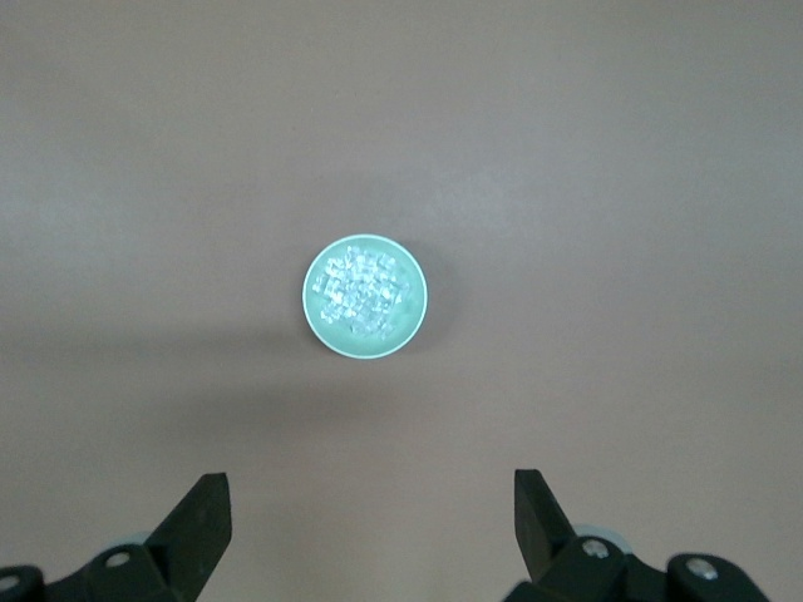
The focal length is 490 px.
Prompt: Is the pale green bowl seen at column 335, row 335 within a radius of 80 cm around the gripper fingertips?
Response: Yes

